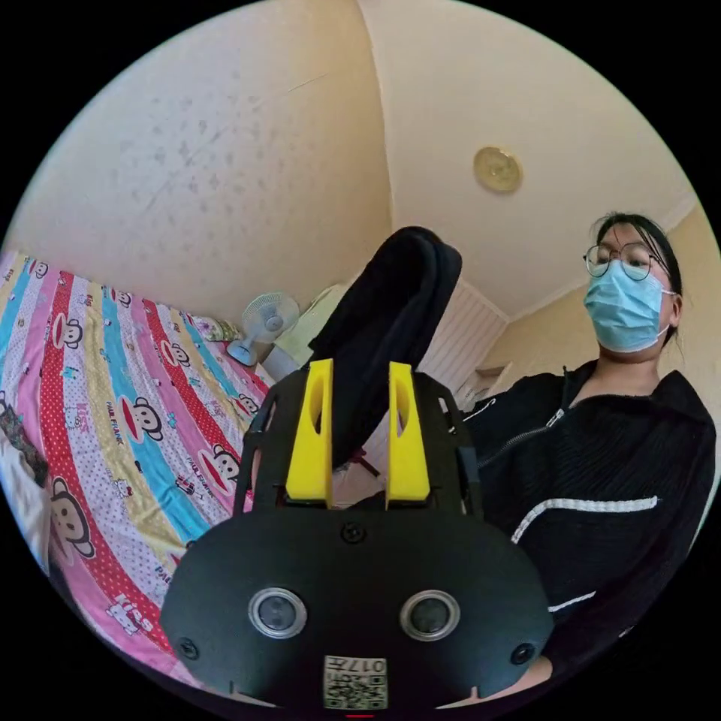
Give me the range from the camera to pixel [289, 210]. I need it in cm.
Around 146.8cm.

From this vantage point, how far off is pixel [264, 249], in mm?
Around 1626mm.

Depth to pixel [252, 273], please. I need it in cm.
Around 172.5cm.

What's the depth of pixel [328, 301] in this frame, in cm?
Around 293.2cm.

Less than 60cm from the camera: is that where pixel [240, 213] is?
Nope.

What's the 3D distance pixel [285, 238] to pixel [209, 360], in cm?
Around 127.6cm.

